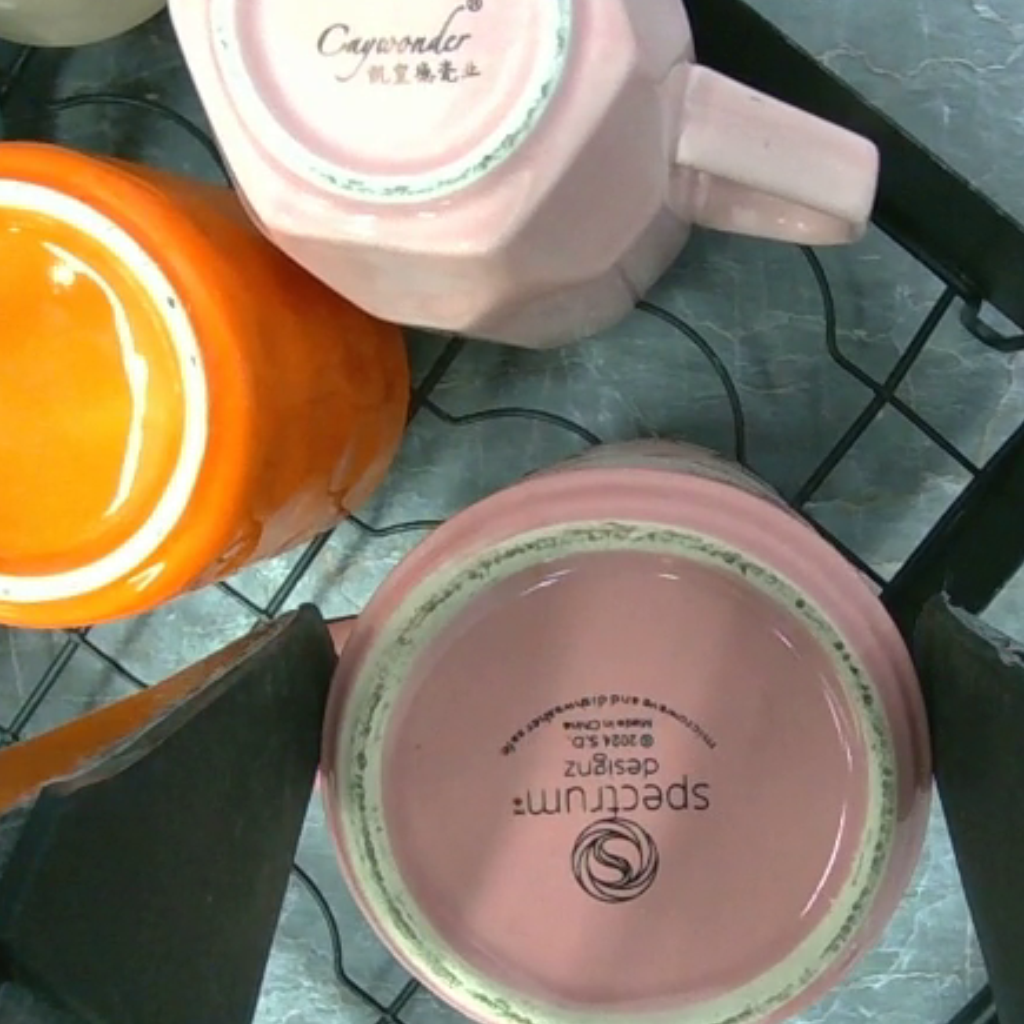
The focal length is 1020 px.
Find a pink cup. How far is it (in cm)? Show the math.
Location: (627, 782)
Endpoints: (410, 557), (844, 972)
Size in the image = sqrt((844 - 410)^2 + (972 - 557)^2) = 600 px
Actual size: about 7.7 cm
Depth = focal length * actual size / size in the image = 1020 * 7.7 / 600 = 13.1 cm
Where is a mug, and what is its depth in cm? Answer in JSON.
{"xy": [481, 135], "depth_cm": 13.3}
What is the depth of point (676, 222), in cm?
21.0
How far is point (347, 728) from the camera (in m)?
0.131
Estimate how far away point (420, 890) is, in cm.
13.4
